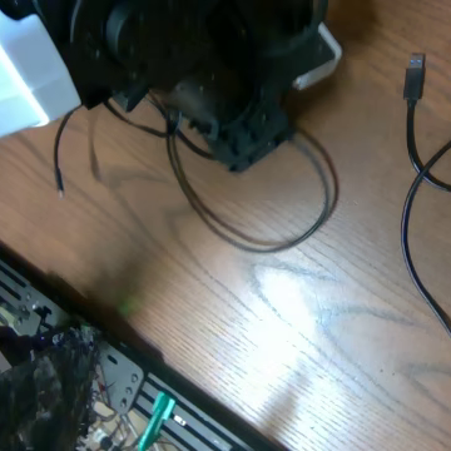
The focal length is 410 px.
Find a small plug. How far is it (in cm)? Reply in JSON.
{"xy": [415, 73], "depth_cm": 36.7}
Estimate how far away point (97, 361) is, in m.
0.48
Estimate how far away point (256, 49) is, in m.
0.27
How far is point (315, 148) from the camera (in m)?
0.41
